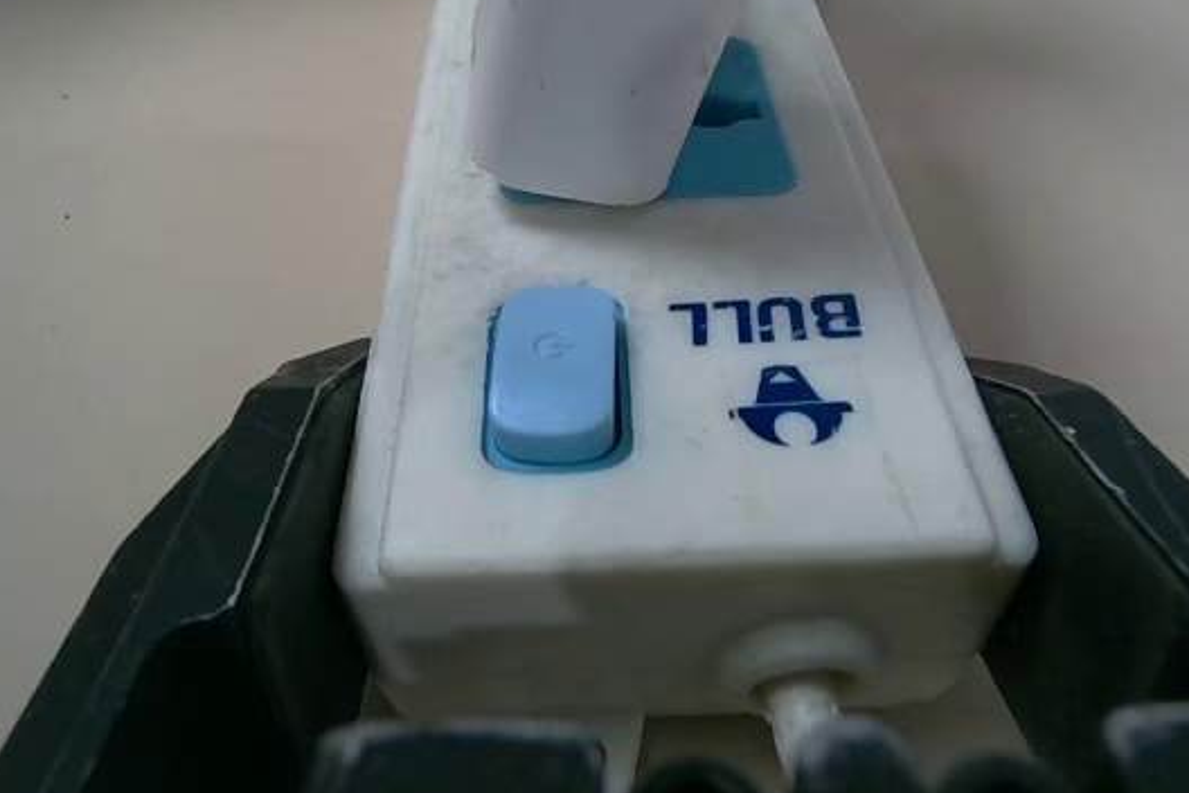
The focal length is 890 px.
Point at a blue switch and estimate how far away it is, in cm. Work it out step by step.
Position in the image: (552, 406)
Opposite edges: (489, 376), (618, 376)
Size in pixels = 618 - 489 = 129 px
Real size ≈ 1.1 cm
Depth = focal length · real size / size in pixels = 890 · 1.1 / 129 = 7.6 cm
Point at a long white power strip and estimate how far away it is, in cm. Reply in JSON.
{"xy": [802, 508], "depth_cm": 6.8}
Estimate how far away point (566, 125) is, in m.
0.084
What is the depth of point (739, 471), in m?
0.071
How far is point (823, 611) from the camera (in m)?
0.070
